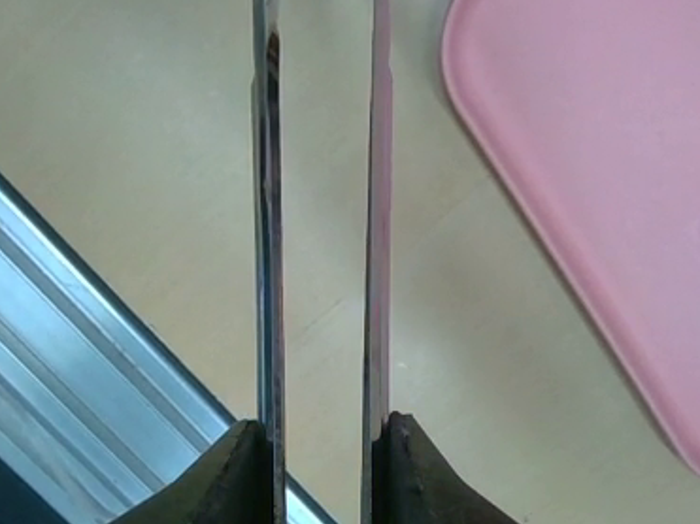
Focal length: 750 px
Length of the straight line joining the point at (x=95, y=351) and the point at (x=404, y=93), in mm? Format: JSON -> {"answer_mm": 160}
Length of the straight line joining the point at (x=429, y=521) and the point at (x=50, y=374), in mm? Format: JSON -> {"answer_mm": 256}
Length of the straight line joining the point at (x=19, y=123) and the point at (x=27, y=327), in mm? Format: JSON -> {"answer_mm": 81}
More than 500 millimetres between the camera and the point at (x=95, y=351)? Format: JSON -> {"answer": false}
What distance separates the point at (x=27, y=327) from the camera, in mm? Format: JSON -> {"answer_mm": 302}
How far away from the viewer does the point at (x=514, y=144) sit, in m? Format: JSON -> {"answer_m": 0.265}
